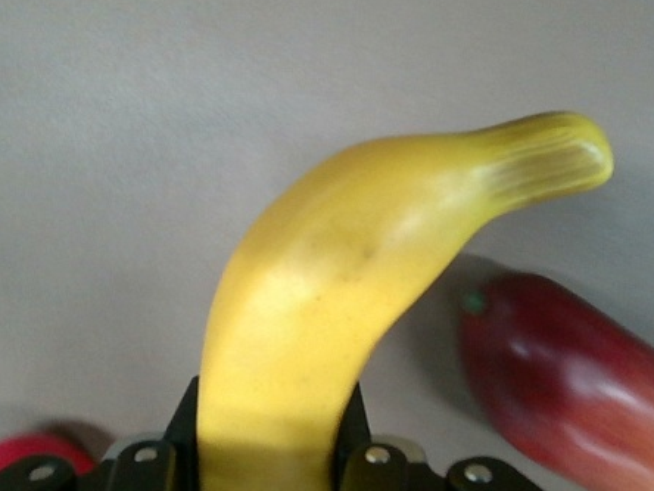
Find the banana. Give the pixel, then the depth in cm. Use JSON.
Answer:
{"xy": [333, 266], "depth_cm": 11.9}

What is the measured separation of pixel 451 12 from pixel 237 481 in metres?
0.20

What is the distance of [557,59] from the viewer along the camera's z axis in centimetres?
24.1

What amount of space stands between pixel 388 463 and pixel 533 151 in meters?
0.07

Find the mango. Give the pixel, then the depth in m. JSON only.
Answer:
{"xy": [594, 400], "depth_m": 0.207}

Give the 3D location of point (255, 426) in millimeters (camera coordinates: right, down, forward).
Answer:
(-15, 39, 124)

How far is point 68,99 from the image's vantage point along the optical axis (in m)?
0.26

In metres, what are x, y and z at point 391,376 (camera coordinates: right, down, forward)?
(0.029, 0.060, 0.268)

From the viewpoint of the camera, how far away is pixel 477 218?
126 millimetres

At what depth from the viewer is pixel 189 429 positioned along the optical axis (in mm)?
132

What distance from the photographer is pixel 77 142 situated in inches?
10.34

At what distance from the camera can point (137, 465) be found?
0.380ft

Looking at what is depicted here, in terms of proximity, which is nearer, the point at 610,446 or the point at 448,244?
the point at 448,244

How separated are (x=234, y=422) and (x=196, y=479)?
0.02m

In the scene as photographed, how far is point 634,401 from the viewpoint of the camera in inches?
8.16

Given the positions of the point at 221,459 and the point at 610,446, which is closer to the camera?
the point at 221,459

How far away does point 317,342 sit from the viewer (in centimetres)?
12.1

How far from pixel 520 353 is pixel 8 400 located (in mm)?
246

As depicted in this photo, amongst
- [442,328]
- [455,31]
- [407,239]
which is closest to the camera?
[407,239]
